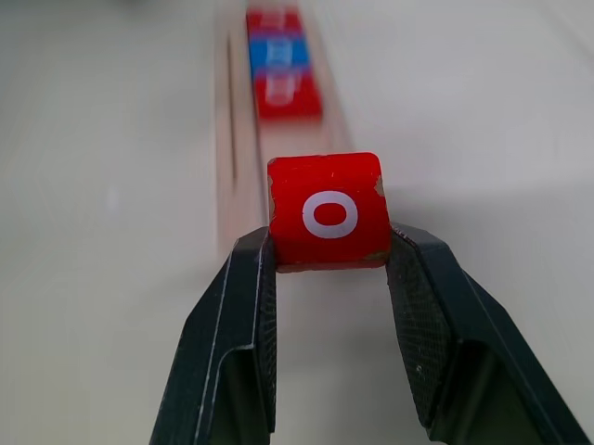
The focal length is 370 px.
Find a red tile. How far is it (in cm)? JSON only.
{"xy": [329, 220], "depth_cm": 9.5}
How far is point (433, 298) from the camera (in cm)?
6.4
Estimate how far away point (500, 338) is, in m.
0.06
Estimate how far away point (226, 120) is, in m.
0.18
